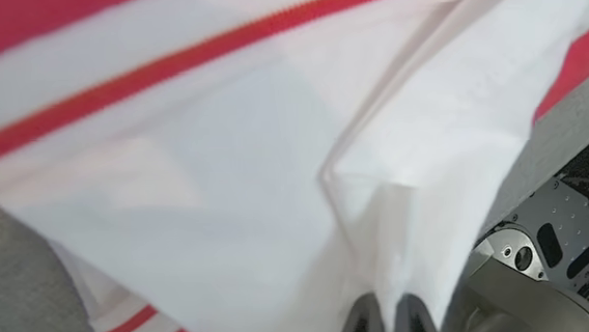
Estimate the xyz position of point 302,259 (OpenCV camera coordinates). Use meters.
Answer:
(0.002, 0.024, 0.132)

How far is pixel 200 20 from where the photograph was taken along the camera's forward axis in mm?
124

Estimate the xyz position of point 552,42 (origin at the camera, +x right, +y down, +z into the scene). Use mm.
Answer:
(71, -35, 140)

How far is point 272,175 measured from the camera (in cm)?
12.9

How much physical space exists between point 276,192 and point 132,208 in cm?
3.2

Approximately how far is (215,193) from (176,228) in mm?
12

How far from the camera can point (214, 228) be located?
127 millimetres

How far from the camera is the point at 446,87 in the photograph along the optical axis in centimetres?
13.3

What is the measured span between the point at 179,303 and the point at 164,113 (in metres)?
0.04

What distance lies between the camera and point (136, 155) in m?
0.12

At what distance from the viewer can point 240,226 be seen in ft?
0.42

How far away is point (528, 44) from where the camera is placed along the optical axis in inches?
5.40

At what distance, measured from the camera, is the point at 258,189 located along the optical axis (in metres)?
0.13

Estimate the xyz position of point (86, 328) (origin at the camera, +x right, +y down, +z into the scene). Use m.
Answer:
(-0.057, 0.045, 0.149)

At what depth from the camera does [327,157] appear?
0.13 metres
